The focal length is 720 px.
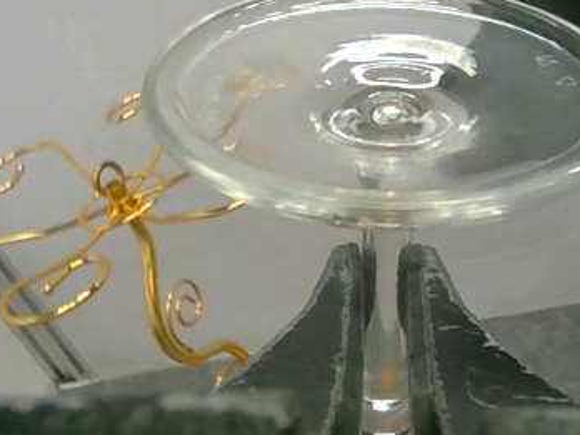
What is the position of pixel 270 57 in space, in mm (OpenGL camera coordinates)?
(-3, 25, -112)

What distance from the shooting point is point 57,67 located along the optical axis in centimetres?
66.7

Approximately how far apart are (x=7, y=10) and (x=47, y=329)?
384mm

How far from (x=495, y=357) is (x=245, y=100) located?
0.048 meters

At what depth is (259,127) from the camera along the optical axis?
0.096m

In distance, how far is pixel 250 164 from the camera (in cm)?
8.8

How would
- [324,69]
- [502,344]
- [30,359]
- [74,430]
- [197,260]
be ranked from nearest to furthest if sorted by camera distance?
[74,430] < [324,69] < [502,344] < [197,260] < [30,359]

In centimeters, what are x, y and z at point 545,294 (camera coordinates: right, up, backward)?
(25.3, -7.6, -68.9)

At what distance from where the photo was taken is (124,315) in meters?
0.859

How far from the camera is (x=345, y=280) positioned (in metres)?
0.119

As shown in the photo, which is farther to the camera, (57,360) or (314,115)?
(57,360)

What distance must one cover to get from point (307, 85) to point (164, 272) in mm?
715

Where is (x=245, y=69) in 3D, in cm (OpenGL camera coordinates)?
(-0.6, 2.2, -10.8)

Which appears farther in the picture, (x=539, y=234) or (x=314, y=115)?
(x=539, y=234)

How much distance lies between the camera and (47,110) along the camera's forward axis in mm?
698

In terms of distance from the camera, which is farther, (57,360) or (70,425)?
(57,360)

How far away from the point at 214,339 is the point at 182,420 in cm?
83.6

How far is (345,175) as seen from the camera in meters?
0.087

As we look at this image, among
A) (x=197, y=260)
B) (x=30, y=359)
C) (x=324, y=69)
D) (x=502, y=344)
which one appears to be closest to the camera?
(x=324, y=69)

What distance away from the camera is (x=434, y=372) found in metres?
0.083

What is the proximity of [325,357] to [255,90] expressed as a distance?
1.53 inches

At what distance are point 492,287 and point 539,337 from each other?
0.070 m

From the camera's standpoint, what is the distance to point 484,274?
27.95 inches
